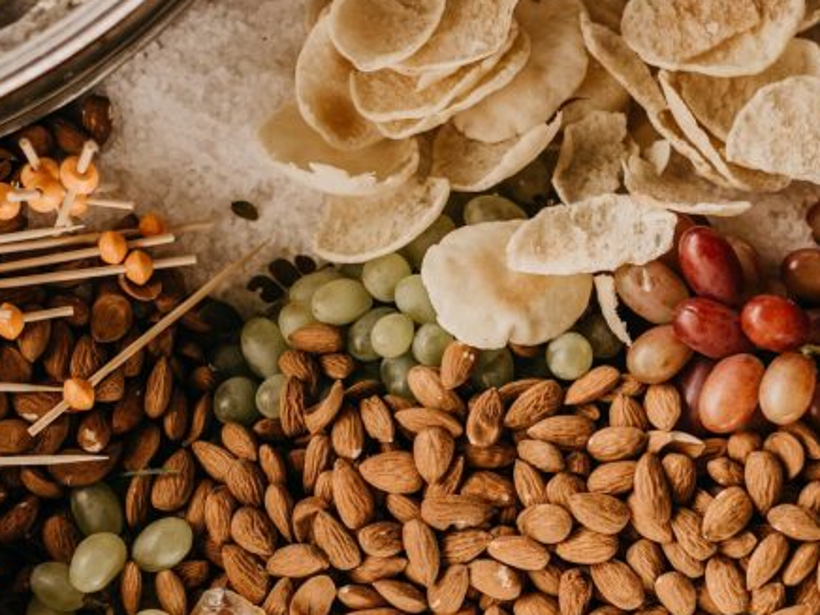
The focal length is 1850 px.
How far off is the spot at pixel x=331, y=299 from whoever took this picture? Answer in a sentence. The spot at pixel x=331, y=299 sits about 0.624 metres away.
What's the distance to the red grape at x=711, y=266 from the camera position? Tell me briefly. Maybe 0.600 metres.
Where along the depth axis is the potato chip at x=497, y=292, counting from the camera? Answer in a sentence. I'd say 0.612 metres.
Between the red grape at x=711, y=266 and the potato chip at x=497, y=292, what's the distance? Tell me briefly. About 0.070 metres, straight-line.
